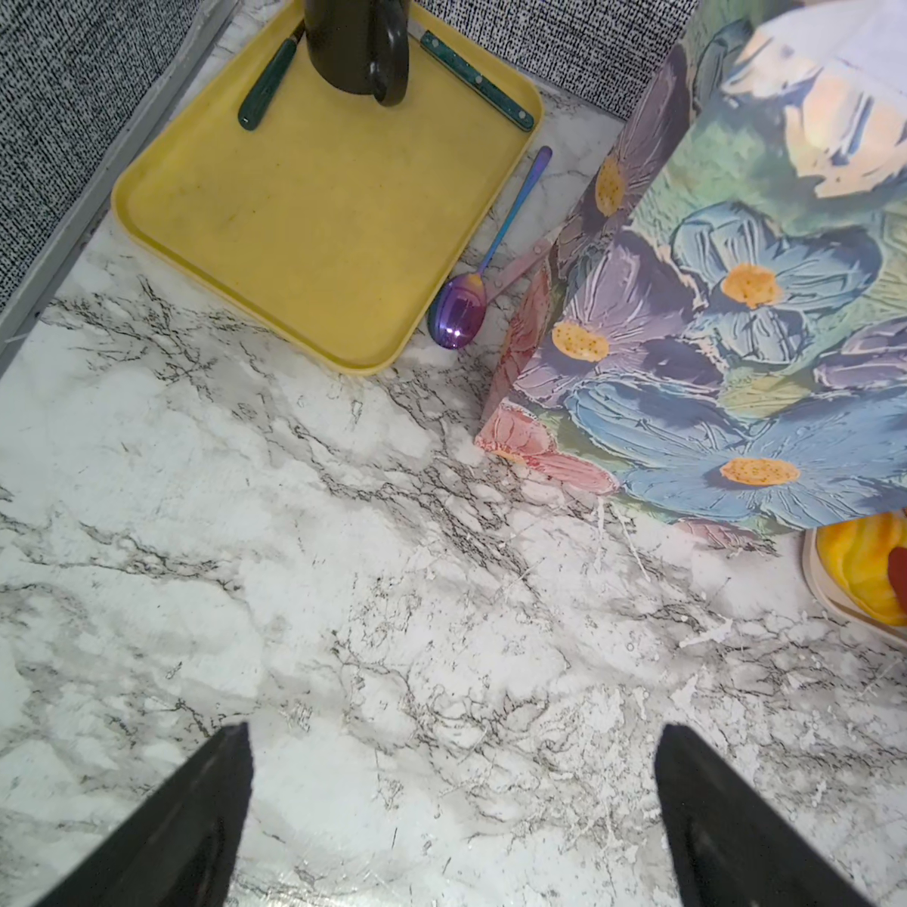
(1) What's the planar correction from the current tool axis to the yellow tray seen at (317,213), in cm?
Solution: 9.6 cm to the left / 7.3 cm up
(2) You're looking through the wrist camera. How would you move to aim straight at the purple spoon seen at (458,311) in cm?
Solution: 1.0 cm to the right / 1.4 cm up
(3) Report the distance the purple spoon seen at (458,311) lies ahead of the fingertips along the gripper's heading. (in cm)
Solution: 31.4 cm
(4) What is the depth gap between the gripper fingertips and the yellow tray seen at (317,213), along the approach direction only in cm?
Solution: 35.5 cm
